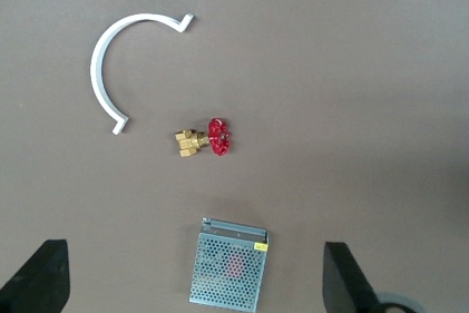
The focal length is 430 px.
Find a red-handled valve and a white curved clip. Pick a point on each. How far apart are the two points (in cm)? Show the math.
Red-handled valve: at (191, 139), depth ≈ 60.9 cm
White curved clip: at (97, 59), depth ≈ 60.5 cm
Offset across the image ≈ 17.3 cm
Depth offset = 60.9 − 60.5 = 0.4 cm
Straight-line distance = √(offset across the image² + depth offset²) = √(17.3² + 0.4²) = 17.3 cm
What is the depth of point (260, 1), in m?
0.60
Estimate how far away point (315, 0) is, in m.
0.59
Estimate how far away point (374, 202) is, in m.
0.63
